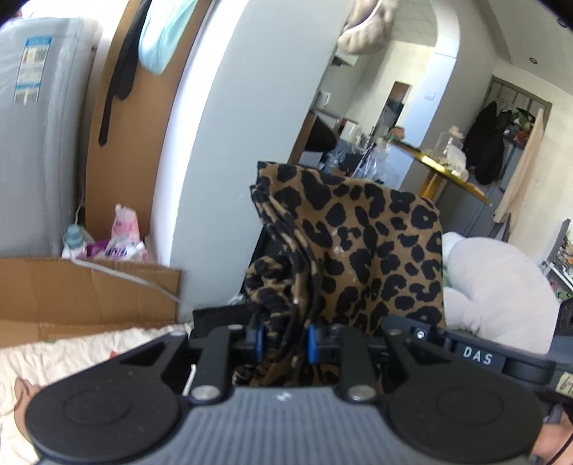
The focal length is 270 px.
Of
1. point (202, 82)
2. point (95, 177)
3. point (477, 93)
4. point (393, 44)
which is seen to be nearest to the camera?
point (202, 82)

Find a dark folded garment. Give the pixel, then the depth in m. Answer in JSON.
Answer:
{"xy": [218, 318], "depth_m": 0.748}

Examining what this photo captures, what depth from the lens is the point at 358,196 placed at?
0.185 m

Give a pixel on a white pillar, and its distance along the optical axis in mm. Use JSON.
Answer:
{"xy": [229, 143], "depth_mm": 512}

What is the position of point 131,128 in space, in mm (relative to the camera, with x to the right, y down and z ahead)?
(-447, -368, 625)

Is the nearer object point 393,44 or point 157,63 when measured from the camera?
point 157,63

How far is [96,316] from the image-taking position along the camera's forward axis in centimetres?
57.0

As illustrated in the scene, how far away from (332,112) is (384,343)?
356.4 cm

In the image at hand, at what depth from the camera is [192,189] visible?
536 millimetres

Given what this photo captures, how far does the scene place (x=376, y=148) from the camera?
7.016 feet

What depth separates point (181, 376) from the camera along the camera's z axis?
78 millimetres

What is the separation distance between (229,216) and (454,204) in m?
2.567

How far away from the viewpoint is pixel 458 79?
1507 millimetres

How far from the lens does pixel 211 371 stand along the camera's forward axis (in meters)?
0.069

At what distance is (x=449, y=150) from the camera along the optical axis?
0.873 meters

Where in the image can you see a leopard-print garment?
(362, 250)

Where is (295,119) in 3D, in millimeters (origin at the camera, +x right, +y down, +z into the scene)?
(28, -303, 546)

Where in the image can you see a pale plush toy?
(501,286)

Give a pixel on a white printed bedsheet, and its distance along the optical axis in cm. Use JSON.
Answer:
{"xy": [86, 352], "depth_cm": 51.4}

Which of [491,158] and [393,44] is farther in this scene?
[393,44]

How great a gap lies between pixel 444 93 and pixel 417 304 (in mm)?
2249

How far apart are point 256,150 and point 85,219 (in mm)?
668
